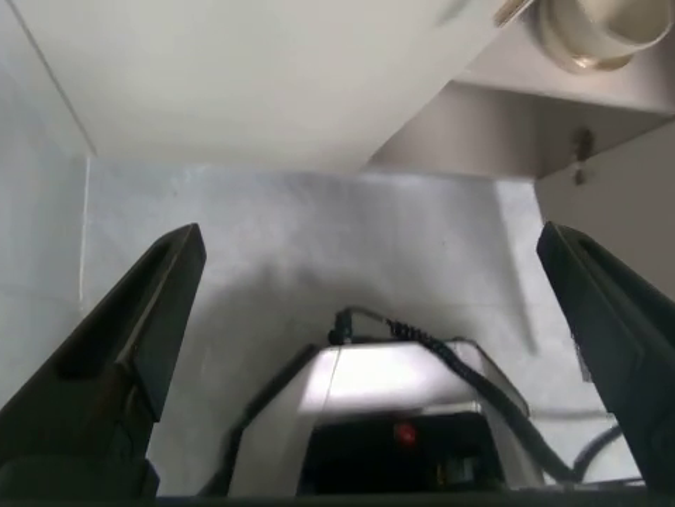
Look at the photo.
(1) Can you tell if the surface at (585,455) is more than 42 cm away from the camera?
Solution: Yes
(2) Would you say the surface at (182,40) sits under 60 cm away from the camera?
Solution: Yes
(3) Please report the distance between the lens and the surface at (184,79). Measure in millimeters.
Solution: It's about 451 mm away.
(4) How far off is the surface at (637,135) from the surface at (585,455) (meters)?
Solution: They're about 0.685 m apart.
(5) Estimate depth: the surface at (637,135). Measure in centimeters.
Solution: The depth is 68.0 cm.
